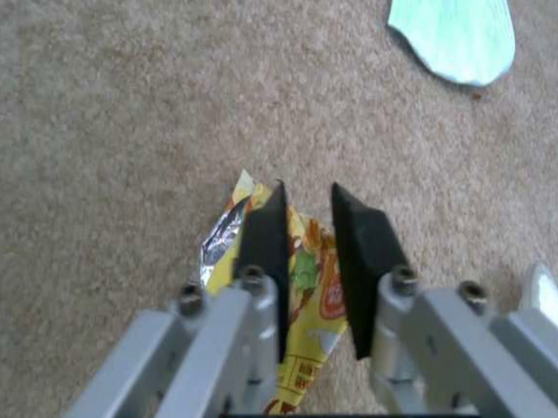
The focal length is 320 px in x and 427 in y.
pixel column 149, row 262 z distance from camera - 135 mm
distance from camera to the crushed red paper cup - No crushed red paper cup in this image
spatial distance pixel column 46, row 407 to pixel column 232, row 204 - 90 mm
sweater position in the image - No sweater visible
